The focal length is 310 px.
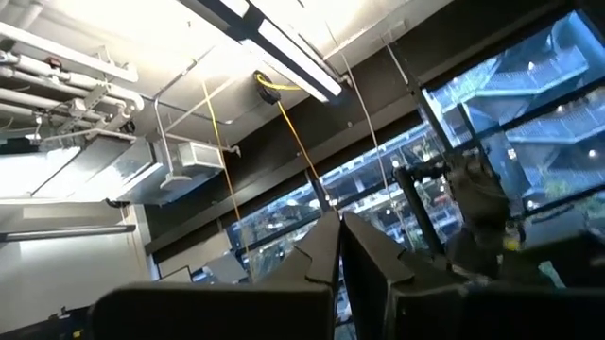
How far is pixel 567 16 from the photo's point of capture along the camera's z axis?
252.9 centimetres

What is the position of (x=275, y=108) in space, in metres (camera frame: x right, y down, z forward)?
(-0.321, -0.708, 3.316)

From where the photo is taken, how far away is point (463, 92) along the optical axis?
2825 mm

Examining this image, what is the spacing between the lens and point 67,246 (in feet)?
11.417

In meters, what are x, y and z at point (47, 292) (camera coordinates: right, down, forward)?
(-2.750, 1.270, 3.236)

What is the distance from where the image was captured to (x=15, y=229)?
320.7cm

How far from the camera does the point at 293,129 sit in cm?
330.2

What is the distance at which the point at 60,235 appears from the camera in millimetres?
3460

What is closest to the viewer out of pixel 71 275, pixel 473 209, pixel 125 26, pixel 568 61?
pixel 473 209

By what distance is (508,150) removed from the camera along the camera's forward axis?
273.9 centimetres

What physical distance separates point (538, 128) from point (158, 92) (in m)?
3.330

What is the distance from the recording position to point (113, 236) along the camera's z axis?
12.664 feet

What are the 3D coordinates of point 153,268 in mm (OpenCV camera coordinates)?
(-2035, 1279, 4084)

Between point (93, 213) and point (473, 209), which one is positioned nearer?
point (473, 209)

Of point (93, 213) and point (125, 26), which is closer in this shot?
point (125, 26)

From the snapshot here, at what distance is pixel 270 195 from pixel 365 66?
1.732 meters

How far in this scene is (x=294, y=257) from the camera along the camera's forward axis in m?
0.071

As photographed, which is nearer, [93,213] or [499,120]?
[499,120]

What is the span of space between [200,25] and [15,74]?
1.144 m

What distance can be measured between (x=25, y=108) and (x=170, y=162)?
3.972ft

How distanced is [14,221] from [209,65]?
2.784 meters

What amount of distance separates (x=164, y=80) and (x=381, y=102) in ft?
6.313

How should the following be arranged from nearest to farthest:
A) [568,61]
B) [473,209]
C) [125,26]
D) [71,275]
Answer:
[473,209] < [125,26] < [568,61] < [71,275]
